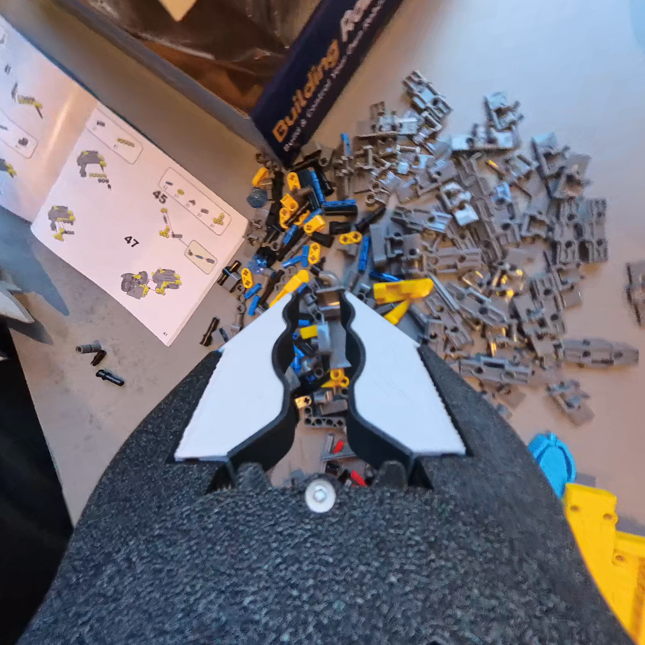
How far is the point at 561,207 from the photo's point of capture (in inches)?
6.46

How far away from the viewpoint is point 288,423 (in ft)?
0.234

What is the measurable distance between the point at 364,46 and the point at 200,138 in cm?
13.7

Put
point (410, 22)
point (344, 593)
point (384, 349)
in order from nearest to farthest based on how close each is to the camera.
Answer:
point (344, 593) < point (384, 349) < point (410, 22)

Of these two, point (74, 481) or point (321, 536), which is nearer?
point (321, 536)

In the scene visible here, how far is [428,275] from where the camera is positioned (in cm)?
18.3

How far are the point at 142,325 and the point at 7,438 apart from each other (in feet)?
0.544

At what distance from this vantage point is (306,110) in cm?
17.6

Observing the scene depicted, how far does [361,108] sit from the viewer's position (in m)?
0.193

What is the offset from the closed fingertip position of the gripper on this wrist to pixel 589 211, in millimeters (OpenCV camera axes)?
(159, -52, 8)

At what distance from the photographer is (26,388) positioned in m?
0.269

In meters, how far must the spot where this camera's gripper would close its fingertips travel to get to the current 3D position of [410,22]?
0.203

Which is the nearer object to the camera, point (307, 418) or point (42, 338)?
point (307, 418)

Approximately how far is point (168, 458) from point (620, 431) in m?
0.248

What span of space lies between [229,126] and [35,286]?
0.237 m

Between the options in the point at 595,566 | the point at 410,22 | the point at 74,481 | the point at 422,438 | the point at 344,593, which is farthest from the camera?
the point at 74,481

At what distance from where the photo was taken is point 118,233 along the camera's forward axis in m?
0.231

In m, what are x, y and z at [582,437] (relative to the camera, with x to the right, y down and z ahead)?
(0.165, 0.073, 0.172)

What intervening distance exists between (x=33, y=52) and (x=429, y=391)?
38.7cm

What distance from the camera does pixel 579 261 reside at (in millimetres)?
163

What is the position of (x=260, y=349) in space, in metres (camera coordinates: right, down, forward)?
(-0.022, 0.010, 0.095)

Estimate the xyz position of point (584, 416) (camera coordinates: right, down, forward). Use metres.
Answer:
(0.163, 0.059, 0.169)

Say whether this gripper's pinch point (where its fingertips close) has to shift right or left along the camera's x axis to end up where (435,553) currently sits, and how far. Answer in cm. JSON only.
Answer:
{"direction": "right", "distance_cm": 1.9}

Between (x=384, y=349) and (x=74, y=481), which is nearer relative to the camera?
(x=384, y=349)

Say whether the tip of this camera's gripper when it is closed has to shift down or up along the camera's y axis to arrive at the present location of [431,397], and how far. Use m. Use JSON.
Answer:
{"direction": "down", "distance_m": 0.035}

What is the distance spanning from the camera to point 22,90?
0.224m

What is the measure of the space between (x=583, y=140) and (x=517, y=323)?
11.9 centimetres
